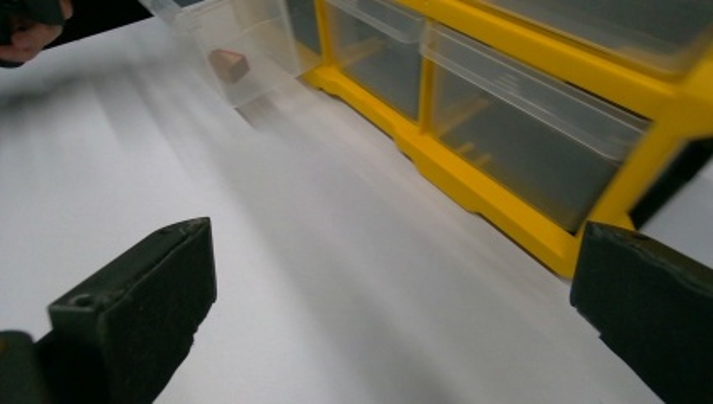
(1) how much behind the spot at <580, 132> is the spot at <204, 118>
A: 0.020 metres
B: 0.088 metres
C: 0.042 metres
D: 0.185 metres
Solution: D
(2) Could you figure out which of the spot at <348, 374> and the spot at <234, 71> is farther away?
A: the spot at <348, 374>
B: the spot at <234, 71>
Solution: B
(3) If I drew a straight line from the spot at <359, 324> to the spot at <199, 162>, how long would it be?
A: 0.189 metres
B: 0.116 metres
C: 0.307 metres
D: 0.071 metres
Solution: A
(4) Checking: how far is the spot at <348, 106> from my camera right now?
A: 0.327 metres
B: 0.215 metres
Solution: A
